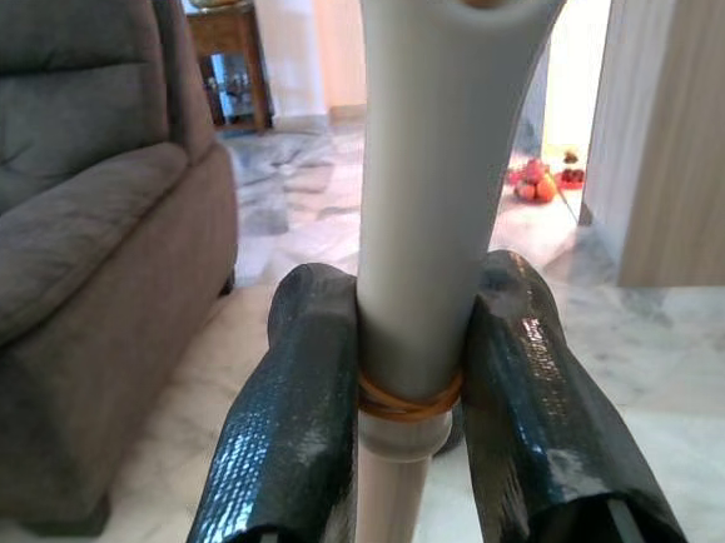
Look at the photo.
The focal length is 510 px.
1. Guess how far point 719,24 is from the lens. In meters, please. No need to be exact. Format: JSON
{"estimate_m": 1.03}
2. Please identify which of point 701,431 and point 556,353 is nearest the camera. Format: JSON
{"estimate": "point 556,353"}
3. Next, the distance between point 435,273 and point 524,88. In meters, please. No need to be exact. Format: JSON
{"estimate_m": 0.03}
4. camera to point 36,284 distance pls
In meters, please. No need to be exact. Format: JSON
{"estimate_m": 0.80}
5. What is the distance between the camera and point 524,88, in meters? No need to be exact. Format: JSON
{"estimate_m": 0.07}
6. Please determine how far apart point 701,431 and point 373,49 are. In meters, please. No need to be exact. Format: JSON
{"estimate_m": 1.19}
